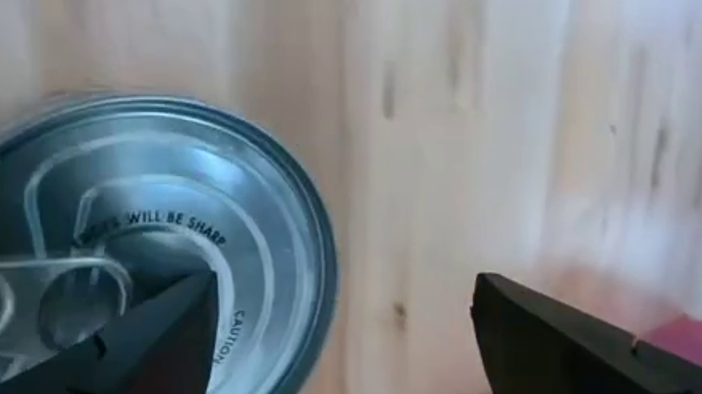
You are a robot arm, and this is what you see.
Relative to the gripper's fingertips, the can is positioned 4.3 centimeters to the left, 2.3 centimeters up and 0.1 centimeters forward.
